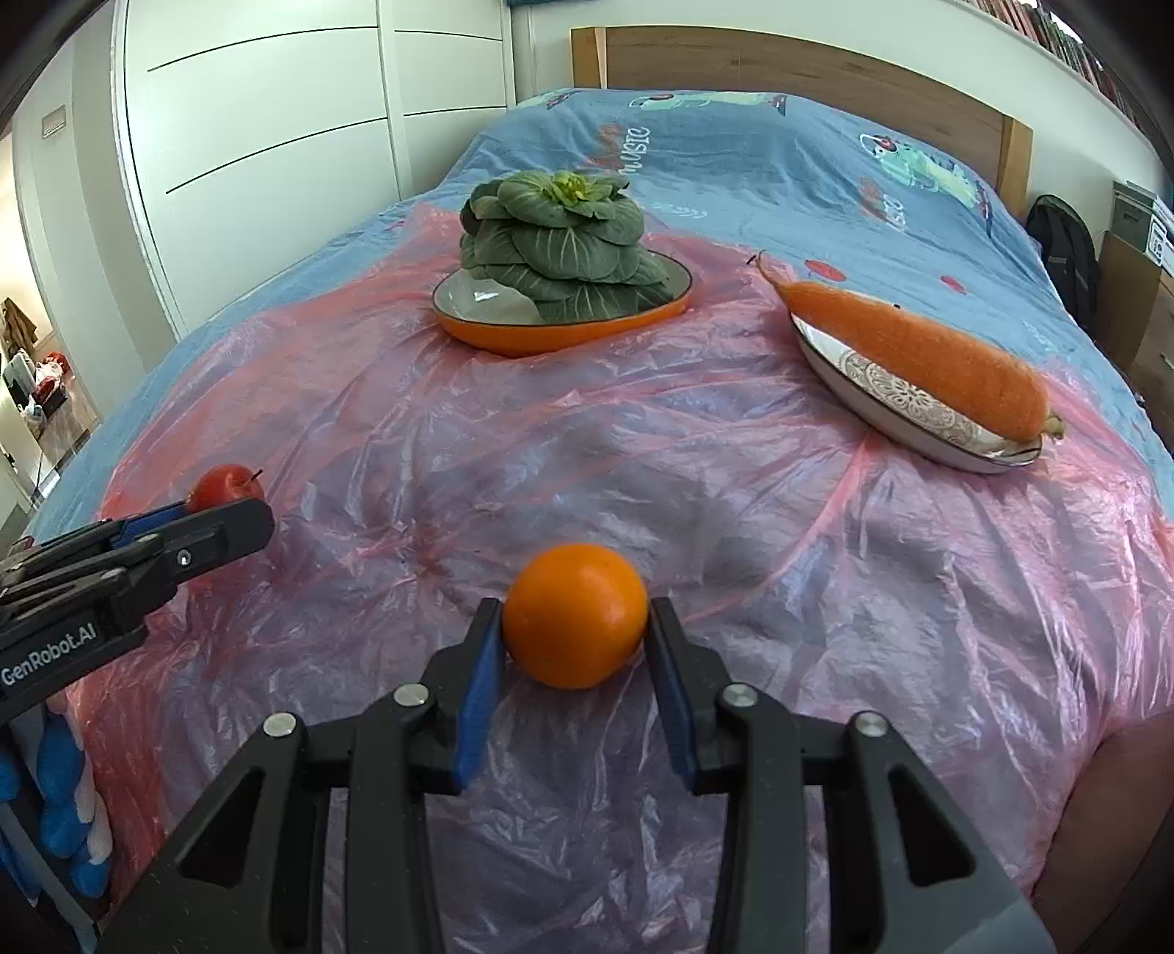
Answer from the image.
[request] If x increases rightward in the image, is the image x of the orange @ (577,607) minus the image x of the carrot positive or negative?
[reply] negative
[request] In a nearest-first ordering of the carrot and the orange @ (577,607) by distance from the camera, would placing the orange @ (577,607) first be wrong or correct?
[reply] correct
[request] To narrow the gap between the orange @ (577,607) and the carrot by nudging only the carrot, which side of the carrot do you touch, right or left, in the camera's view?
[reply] right
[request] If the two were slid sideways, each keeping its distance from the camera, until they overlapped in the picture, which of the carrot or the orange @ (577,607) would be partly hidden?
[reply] the carrot
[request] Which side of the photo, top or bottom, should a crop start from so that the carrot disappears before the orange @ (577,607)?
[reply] top
